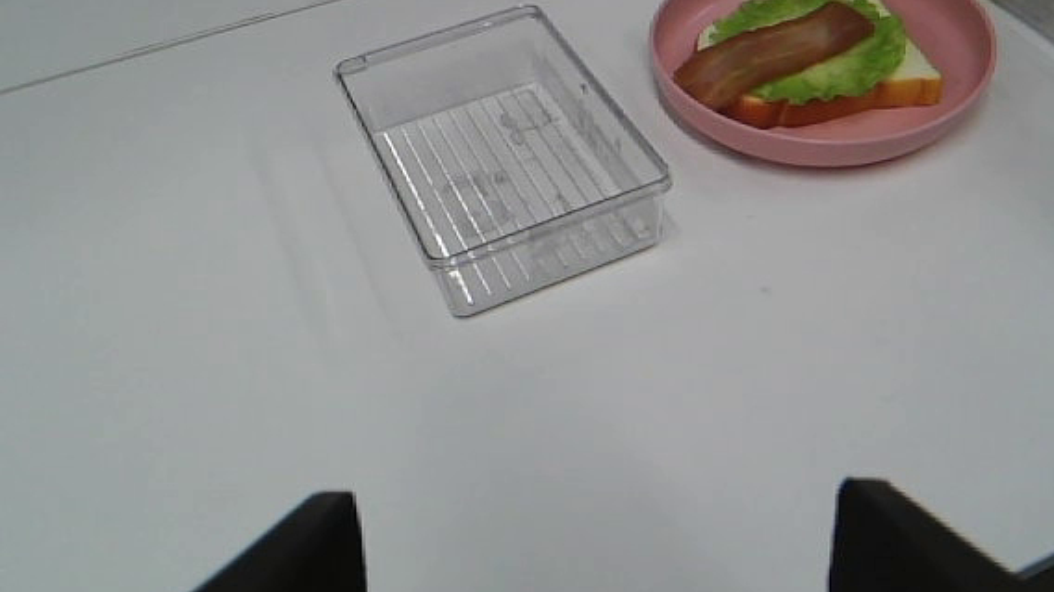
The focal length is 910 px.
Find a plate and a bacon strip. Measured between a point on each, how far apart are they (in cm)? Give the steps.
Plate: pixel (947, 23), depth ~ 58.9 cm
Bacon strip: pixel (724, 71), depth ~ 54.7 cm
Offset across the image ~ 15.3 cm
Depth offset = 58.9 - 54.7 = 4.2 cm
Distance = sqrt(offset across the image**2 + depth offset**2) = sqrt(15.3**2 + 4.2**2) = 15.9 cm
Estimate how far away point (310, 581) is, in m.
0.100
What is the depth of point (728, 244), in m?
0.499
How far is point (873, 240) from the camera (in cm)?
49.5
